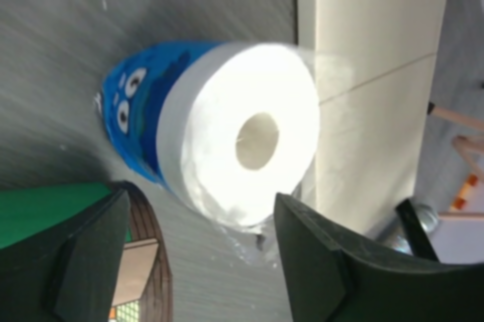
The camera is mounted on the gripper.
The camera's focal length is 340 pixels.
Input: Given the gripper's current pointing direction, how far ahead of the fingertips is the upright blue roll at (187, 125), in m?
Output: 0.043
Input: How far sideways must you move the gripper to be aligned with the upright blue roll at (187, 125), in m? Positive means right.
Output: -0.007
